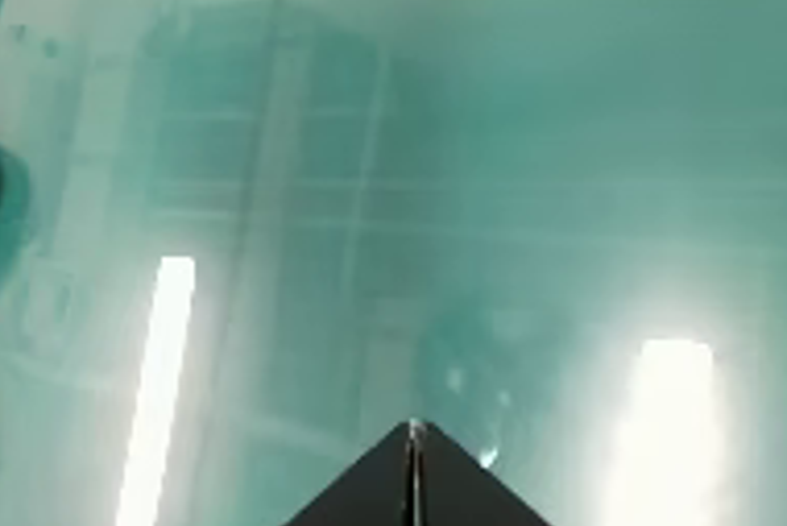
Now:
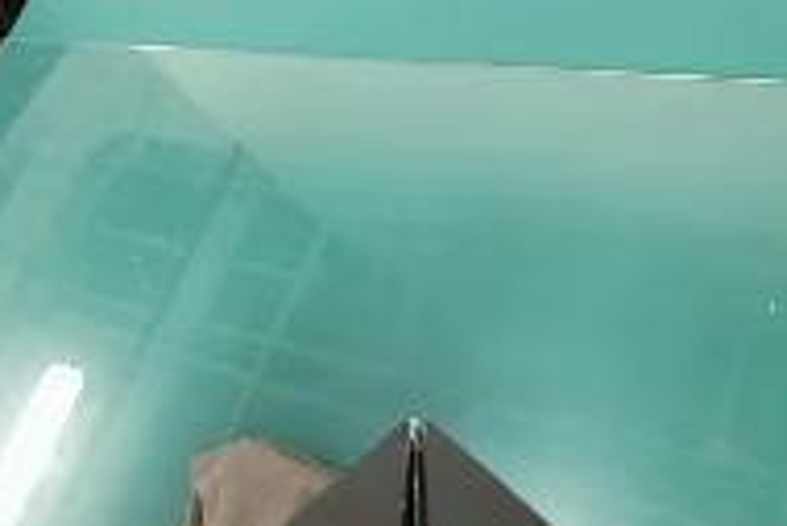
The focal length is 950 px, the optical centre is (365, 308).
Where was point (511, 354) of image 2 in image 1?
[471, 78]
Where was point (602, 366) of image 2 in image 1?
[580, 58]
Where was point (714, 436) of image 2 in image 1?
[733, 102]
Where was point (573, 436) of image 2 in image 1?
[561, 155]
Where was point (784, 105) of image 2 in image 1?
out of view
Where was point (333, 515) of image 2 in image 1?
on the gripper
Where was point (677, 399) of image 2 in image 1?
[678, 69]
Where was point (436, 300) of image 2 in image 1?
[376, 42]
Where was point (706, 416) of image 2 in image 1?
[718, 79]
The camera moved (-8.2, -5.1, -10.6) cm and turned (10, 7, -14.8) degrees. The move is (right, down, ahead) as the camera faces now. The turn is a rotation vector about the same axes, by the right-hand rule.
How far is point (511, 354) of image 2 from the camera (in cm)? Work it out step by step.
Match in image 1: (471, 78)
Lens distortion: small
With the camera's turn undone = (471, 78) rotated by (-10, -7, 14.8) degrees = (387, 266)
Shift in x = 387 - 511 = -124 px
Pixels from centre = 387 - 365 = 22 px
Depth = (focal length · move right - pixels from centre · move ahead) / shift = (950 · (-8.2) - 22 · (-10.6)) / (-124) = (-7790 - (-233.2)) / (-124) = -7556.8 / (-124) = 60.9 cm
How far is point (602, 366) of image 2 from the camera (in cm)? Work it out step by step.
Match in image 1: (580, 58)
Lens distortion: small
With the camera's turn undone = (580, 58) rotated by (-10, -7, 14.8) degrees = (491, 276)
Shift in x = 491 - 602 = -111 px
Pixels from centre = 491 - 365 = 126 px
Depth = (focal length · move right - pixels from centre · move ahead) / shift = (950 · (-8.2) - 126 · (-10.6)) / (-111) = (-7790 - (-1335.6)) / (-111) = -6454.4 / (-111) = 58.1 cm
